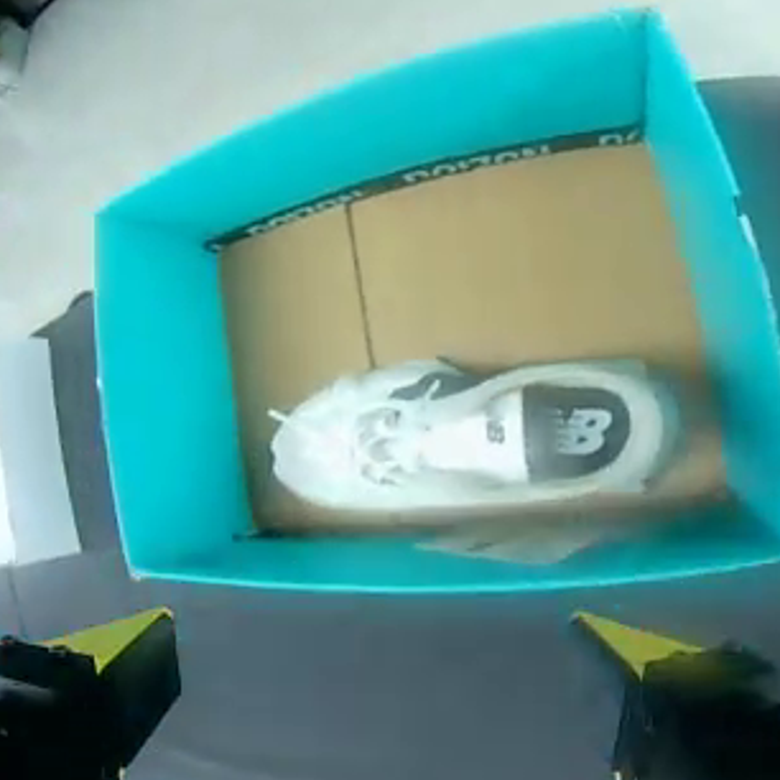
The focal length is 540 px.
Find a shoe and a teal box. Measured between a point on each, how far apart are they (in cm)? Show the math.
Shoe: at (421, 434), depth ≈ 32.4 cm
Teal box: at (602, 75), depth ≈ 25.4 cm
Difference in the image plane ≈ 24.2 cm
Depth difference = 32.4 − 25.4 = 7.0 cm
Total distance = √(difference in the image plane² + depth difference²) = √(24.2² + 7.0²) = 25.2 cm
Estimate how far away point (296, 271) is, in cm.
45.1
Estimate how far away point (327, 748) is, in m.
0.469
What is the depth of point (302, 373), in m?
0.452
